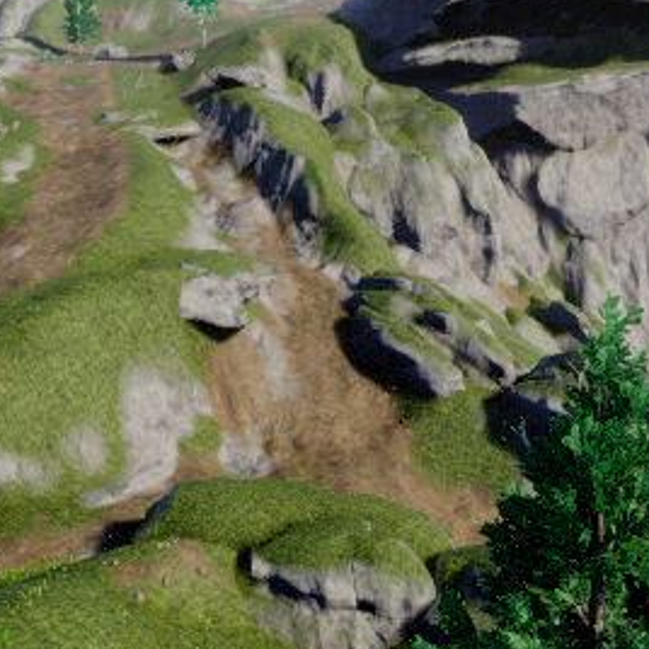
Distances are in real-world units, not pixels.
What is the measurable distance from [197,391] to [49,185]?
64.5 feet

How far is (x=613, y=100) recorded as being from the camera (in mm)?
65569

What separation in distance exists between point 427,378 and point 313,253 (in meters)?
11.8

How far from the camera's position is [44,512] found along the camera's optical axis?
2849cm

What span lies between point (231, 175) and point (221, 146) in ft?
13.0

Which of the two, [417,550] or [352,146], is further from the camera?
[352,146]

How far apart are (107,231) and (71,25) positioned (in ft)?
147

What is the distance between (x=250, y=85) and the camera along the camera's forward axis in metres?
60.1

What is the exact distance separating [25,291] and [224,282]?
9191 millimetres

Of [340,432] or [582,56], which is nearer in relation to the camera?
[340,432]

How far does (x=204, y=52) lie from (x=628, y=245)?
1570 inches

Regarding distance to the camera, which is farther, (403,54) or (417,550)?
(403,54)

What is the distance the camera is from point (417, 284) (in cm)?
4033

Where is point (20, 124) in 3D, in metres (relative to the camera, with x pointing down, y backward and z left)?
(-14.74, -53.61, 22.45)

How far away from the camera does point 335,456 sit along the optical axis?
3519cm

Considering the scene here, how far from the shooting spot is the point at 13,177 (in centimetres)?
4644

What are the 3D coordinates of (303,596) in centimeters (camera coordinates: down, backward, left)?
(773, -2283, 76)

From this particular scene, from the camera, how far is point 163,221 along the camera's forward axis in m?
42.4

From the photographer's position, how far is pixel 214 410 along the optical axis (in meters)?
35.5

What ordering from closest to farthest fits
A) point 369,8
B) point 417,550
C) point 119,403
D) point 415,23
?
point 417,550 < point 119,403 < point 415,23 < point 369,8

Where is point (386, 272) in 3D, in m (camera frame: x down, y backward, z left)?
(-2.97, -43.18, -3.09)

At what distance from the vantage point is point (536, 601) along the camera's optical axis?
10401mm

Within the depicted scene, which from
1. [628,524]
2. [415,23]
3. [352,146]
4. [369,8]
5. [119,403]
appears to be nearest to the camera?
[628,524]
